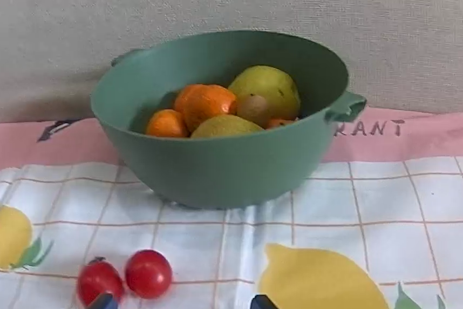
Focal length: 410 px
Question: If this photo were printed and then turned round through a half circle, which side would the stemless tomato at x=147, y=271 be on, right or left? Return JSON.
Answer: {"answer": "right"}

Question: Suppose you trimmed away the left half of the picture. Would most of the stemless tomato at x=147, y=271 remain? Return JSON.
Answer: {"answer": "no"}

